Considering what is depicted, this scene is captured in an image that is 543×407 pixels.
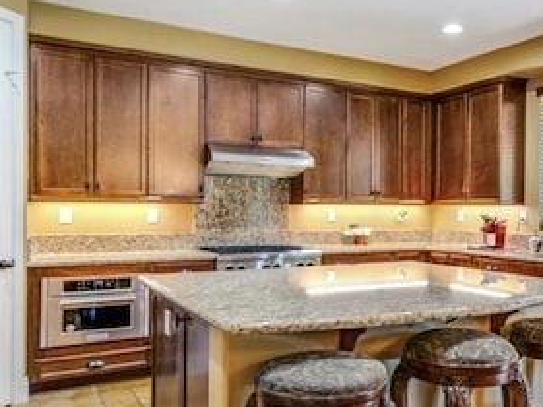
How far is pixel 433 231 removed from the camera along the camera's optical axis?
626 centimetres

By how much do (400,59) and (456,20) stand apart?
4.10 ft

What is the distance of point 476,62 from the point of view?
5465 mm

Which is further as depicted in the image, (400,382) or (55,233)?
(55,233)

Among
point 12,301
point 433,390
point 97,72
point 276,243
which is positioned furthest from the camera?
point 276,243

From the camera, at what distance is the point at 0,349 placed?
376 centimetres

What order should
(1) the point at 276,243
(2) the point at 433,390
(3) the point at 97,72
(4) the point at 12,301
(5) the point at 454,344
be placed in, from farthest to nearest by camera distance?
(1) the point at 276,243, (3) the point at 97,72, (4) the point at 12,301, (2) the point at 433,390, (5) the point at 454,344

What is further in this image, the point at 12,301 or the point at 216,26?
the point at 216,26

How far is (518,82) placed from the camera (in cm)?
519

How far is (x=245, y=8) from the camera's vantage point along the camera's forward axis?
14.2ft

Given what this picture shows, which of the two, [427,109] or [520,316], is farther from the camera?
[427,109]

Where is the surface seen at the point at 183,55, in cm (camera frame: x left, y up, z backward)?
(68, 119, -486)

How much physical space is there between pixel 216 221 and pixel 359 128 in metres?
1.69

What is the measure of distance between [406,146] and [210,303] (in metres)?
4.24

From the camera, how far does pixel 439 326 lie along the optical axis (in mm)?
2357

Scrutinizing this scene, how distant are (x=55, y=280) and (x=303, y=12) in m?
2.59

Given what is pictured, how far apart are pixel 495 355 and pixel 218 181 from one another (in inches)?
143

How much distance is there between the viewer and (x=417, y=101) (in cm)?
595

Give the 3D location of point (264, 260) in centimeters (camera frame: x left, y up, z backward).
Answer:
(3, -45, -455)

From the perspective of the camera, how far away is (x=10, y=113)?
385 centimetres

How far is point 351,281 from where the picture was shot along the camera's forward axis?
2615 mm

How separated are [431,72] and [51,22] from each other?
3.67 m

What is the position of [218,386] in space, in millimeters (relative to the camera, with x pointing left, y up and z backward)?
(176, -639, -2007)
